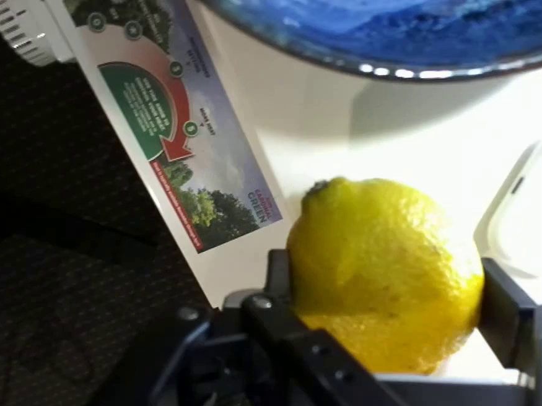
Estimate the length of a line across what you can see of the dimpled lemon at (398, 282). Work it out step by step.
Actual span ≈ 6.7 cm
Opposite edges: (301, 212), (469, 334)
Apparent span = √((469 − 301)² + (334 − 212)²) = 208 px
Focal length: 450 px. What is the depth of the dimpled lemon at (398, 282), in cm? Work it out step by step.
Depth = focal length × actual span ÷ apparent span = 450 × 6.7 ÷ 208 = 14.5 cm
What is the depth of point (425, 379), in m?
0.097
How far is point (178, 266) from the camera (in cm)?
107.7
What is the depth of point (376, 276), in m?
0.138
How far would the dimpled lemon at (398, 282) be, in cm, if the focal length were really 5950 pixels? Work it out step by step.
Depth = focal length × actual span ÷ apparent span = 5950 × 6.7 ÷ 208 = 191.7 cm
